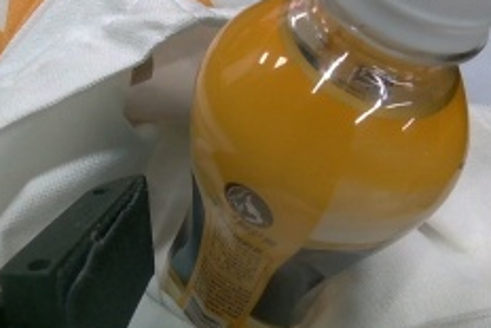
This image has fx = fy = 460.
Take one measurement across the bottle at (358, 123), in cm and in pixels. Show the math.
Real size: about 5.4 cm
Opposite edges: (201, 65), (461, 161)
Size in the image = sqrt((461 - 201)^2 + (161 - 65)^2) = 277 px
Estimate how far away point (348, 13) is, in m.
0.068
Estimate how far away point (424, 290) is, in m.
0.159
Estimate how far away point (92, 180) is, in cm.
14.3
